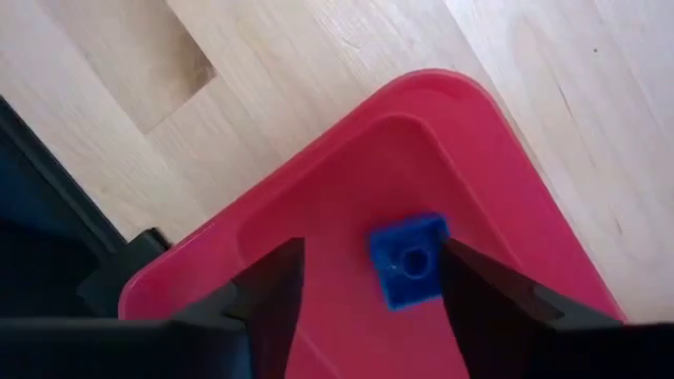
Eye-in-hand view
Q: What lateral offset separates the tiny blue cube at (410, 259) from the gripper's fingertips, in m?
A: For the tiny blue cube at (410, 259): 0.019 metres to the right.
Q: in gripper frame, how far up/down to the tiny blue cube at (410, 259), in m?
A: The TCP, moving up or down in the tool frame to center on the tiny blue cube at (410, 259), needs to go 0.021 metres down.
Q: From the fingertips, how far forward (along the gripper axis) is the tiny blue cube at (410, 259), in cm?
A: Looks like 2.7 centimetres.
